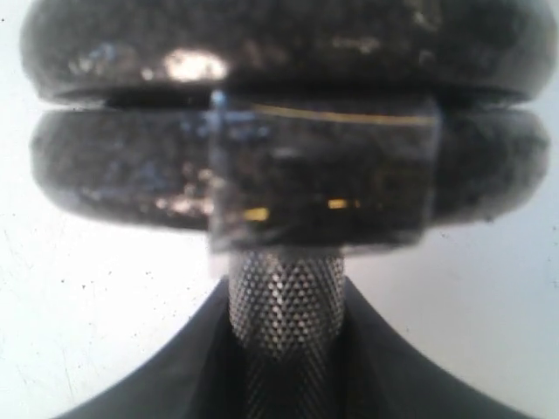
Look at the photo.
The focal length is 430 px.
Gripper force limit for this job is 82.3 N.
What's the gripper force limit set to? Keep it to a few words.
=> 82.3 N
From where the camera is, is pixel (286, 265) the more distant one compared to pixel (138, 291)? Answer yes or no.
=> no
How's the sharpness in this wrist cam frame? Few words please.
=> Soft and blurry up close
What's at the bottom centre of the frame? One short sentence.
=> It's a dark part with a textured, dotted grey surface.
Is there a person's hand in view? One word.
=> No
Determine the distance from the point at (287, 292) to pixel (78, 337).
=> 15.0 centimeters
